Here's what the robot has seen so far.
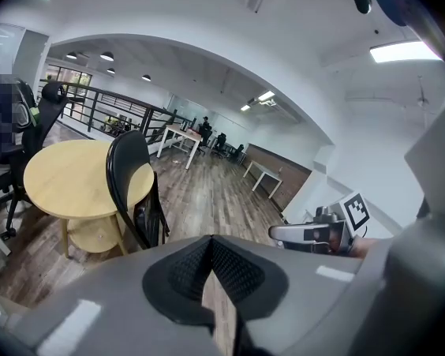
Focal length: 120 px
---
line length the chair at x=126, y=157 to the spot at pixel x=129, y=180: 0.105 m
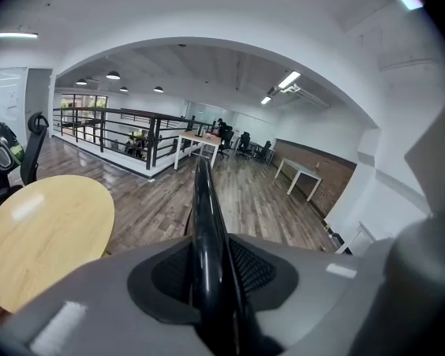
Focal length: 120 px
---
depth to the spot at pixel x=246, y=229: 1.429 m
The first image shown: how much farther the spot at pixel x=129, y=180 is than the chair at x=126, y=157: 0.055 m
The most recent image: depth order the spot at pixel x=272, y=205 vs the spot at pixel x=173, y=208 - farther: the spot at pixel x=272, y=205
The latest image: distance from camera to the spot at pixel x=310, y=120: 3.530 m
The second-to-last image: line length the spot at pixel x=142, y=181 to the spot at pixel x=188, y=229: 0.953 m
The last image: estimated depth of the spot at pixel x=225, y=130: 3.844 m
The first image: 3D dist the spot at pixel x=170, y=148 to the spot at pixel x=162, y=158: 0.978 m
